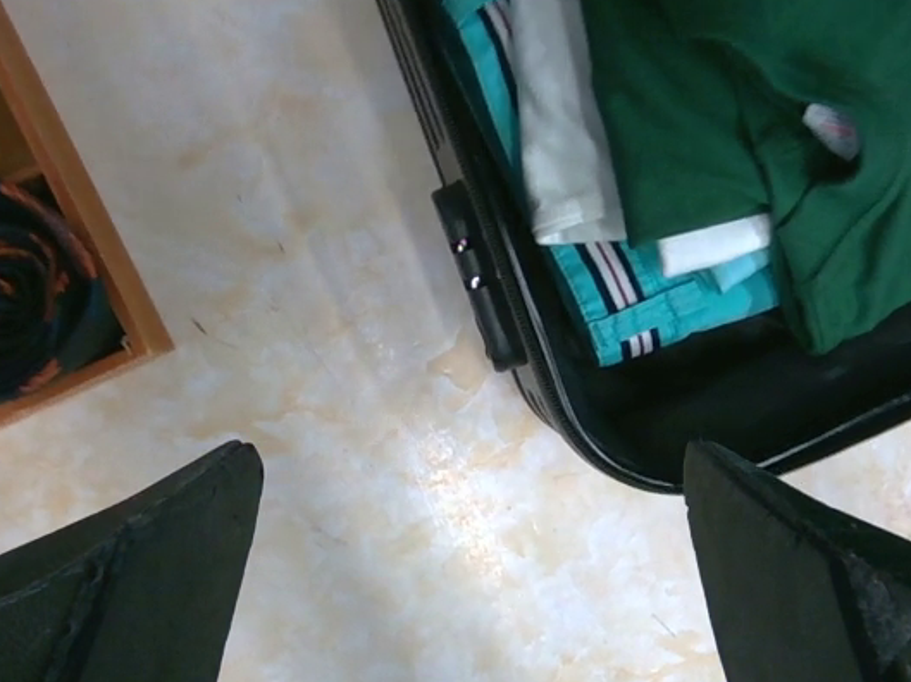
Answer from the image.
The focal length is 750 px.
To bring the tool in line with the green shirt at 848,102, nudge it right.
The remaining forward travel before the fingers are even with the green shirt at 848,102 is 17 centimeters.
